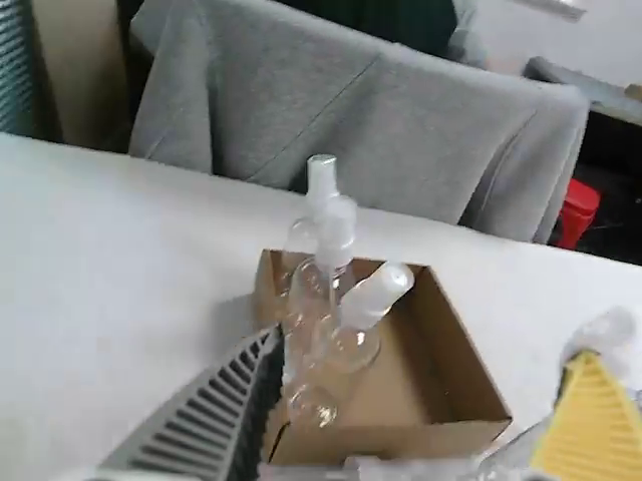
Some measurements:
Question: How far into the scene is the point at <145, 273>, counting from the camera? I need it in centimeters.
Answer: Around 40.2 cm.

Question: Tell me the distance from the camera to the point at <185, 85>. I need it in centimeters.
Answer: Around 49.9 cm.

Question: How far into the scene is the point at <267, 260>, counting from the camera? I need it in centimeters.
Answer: Around 36.2 cm.

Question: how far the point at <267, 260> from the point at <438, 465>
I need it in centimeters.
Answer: Around 19.3 cm.

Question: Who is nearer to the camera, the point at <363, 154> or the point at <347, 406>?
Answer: The point at <347, 406>.

